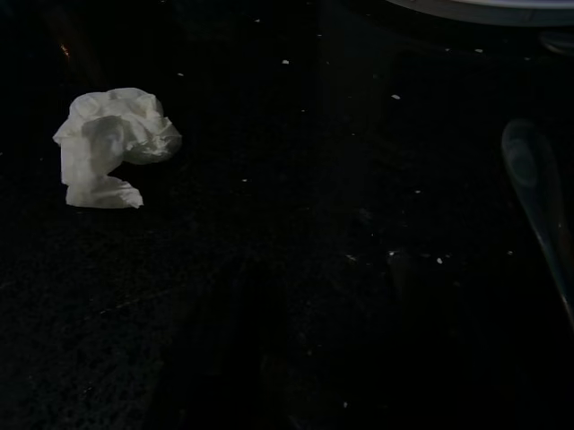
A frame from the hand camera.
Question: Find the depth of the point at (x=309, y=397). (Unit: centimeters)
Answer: 8.8

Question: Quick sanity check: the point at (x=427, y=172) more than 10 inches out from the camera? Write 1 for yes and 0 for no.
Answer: 0

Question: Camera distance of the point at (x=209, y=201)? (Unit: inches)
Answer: 5.3

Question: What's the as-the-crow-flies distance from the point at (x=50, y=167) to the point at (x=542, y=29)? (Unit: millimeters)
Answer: 256

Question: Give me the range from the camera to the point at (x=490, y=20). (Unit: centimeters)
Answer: 20.2

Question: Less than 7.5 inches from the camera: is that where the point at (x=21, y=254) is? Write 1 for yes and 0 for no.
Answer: 1

